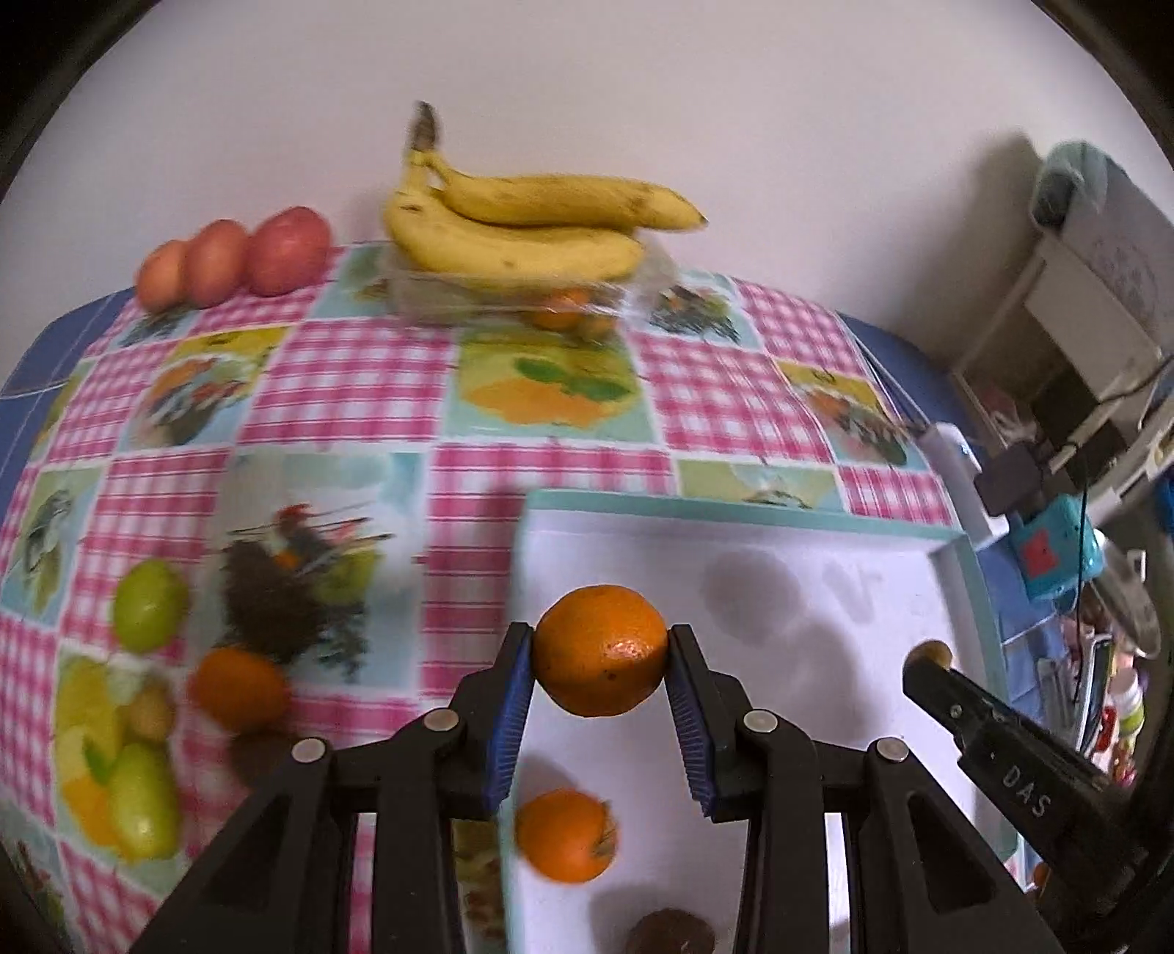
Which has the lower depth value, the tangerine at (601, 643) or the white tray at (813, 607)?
The tangerine.
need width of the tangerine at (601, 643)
3 centimetres.
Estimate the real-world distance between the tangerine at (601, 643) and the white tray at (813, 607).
16 centimetres.
